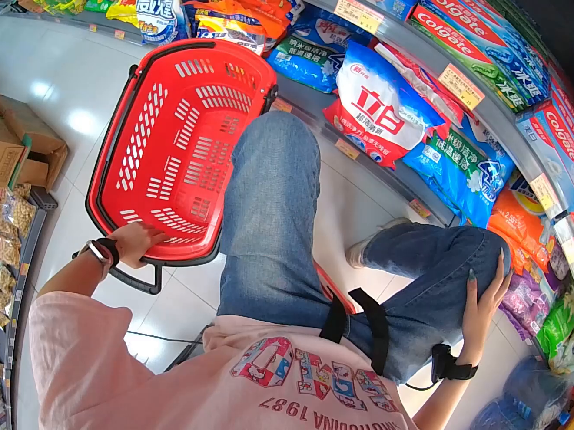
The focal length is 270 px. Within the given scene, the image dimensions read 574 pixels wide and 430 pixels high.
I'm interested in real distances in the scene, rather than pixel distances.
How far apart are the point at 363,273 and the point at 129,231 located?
644mm

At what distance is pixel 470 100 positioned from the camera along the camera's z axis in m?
0.293

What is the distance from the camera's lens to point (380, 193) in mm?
768

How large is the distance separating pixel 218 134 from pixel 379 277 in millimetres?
640

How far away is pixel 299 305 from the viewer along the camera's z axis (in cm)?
37.3

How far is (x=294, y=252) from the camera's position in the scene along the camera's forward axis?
0.370 m

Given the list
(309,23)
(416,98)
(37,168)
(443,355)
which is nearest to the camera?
(443,355)

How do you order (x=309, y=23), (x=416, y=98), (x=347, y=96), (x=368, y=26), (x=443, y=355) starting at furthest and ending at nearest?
1. (x=309, y=23)
2. (x=347, y=96)
3. (x=416, y=98)
4. (x=443, y=355)
5. (x=368, y=26)

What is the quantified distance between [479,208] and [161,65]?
786 mm

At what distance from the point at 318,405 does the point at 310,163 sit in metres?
0.304

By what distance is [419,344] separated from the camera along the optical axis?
360mm

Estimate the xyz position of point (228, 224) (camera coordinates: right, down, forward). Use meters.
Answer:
(-0.083, 0.014, 0.374)

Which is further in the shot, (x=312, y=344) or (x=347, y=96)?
(x=347, y=96)

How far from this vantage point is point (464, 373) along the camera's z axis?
0.952 feet

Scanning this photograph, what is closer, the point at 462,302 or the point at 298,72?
the point at 462,302

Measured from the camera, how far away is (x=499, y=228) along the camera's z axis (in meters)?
0.483

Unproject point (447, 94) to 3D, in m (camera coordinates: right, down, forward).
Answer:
(0.333, -0.248, 0.431)

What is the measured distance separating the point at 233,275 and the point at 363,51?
49.0cm

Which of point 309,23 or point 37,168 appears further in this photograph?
point 37,168

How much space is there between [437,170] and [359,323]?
417mm

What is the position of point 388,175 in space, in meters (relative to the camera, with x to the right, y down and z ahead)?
(0.276, -0.109, 0.685)

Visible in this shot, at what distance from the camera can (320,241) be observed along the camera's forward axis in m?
0.796

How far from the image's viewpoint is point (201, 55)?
0.486m
